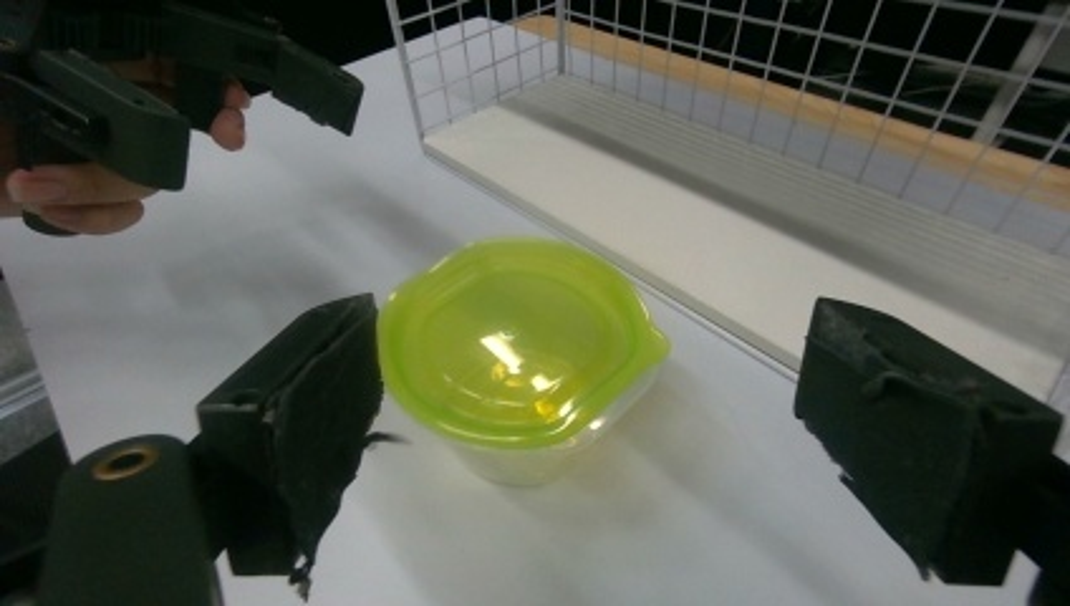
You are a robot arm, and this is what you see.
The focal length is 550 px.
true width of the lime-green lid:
10.0 centimetres
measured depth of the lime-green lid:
21.4 centimetres
